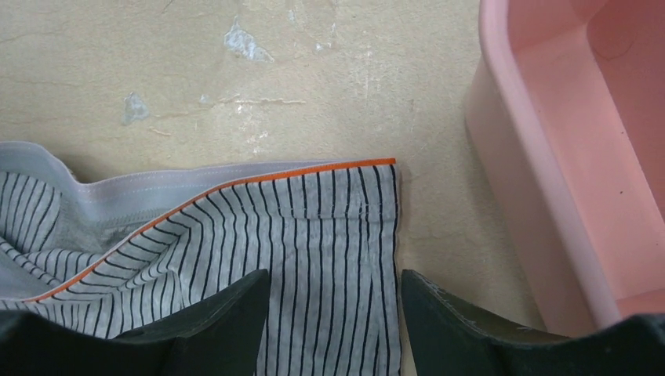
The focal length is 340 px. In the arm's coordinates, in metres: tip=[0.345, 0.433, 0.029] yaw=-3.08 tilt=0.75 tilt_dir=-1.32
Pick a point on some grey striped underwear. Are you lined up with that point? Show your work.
Grey striped underwear: at (118, 254)
Where the gripper would land if lowered straight down: (336, 271)
Error right in the picture ~ -0.100 m
Error up in the picture ~ 0.008 m
Picture right, in the arm's axes = (cos(yaw), sin(yaw)) = (cos(-3.08), sin(-3.08)) = (-0.998, -0.062)
Picture up, in the arm's axes = (-sin(yaw), cos(yaw)) = (0.062, -0.998)
Move = error right * picture right + error up * picture up = -0.100 * (-0.998, -0.062) + 0.008 * (0.062, -0.998) = (0.100, -0.002) m
Target = tip + move = (0.345, 0.433) + (0.100, -0.002) = (0.445, 0.431) m
Distance to move = sqrt(0.100**2 + (-0.002)**2) = 0.100 m
Lined up (within 0.02 m)? 0.100 >= 0.02, so no
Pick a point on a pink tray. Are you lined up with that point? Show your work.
Pink tray: at (566, 97)
Where the gripper would land if lowered straight down: (336, 271)
Error right in the picture ~ 0.098 m
Error up in the picture ~ 0.076 m
Picture right, in the arm's axes = (cos(yaw), sin(yaw)) = (cos(-3.08), sin(-3.08)) = (-0.998, -0.062)
Picture up, in the arm's axes = (-sin(yaw), cos(yaw)) = (0.062, -0.998)
Move = error right * picture right + error up * picture up = 0.098 * (-0.998, -0.062) + 0.076 * (0.062, -0.998) = (-0.093, -0.082) m
Target = tip + move = (0.345, 0.433) + (-0.093, -0.082) = (0.252, 0.351) m
Distance to move = sqrt((-0.093)**2 + (-0.082)**2) = 0.124 m
Lined up (within 0.02 m)? 0.124 >= 0.02, so no
